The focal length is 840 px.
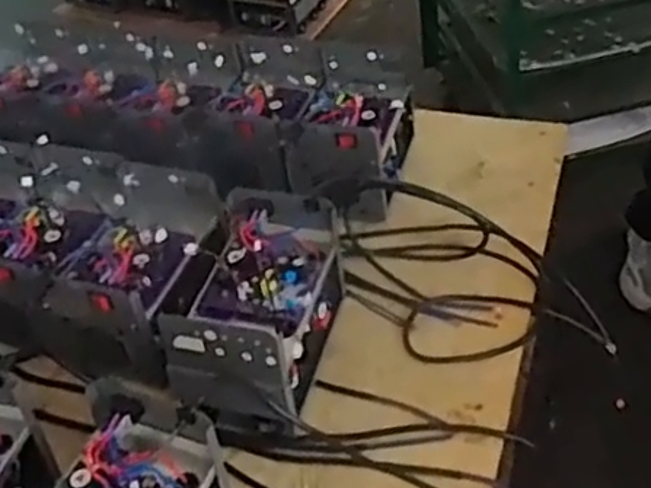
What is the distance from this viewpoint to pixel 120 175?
121.7cm

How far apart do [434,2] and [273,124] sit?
1.09 meters

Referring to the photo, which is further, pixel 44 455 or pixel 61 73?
pixel 61 73

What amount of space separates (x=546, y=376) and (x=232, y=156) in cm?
65.6

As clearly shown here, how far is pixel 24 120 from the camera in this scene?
1348mm

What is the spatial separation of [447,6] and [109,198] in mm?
1246

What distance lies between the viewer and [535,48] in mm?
1884

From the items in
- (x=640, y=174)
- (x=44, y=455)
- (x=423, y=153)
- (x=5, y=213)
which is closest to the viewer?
(x=44, y=455)

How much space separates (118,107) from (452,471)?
757 millimetres

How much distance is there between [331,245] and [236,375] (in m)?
0.22

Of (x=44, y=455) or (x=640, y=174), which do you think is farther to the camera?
(x=640, y=174)

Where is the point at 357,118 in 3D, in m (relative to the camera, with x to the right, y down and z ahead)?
(0.049, -0.194, 1.263)

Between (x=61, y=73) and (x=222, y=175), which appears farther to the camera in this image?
(x=61, y=73)

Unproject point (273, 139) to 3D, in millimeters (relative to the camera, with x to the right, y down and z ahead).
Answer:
(-81, -165, 1279)

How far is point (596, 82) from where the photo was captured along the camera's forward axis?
190.8cm

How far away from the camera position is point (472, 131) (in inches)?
55.88

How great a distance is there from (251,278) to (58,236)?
29.7 centimetres

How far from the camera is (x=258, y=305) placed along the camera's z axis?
104.4 centimetres

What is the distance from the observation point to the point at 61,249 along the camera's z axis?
3.788ft

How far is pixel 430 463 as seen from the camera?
3.377ft

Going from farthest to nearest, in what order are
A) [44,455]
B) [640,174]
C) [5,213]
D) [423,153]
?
[640,174]
[423,153]
[5,213]
[44,455]

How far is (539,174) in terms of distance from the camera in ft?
4.42

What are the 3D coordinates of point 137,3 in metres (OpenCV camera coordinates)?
(-0.620, -0.797, 2.695)
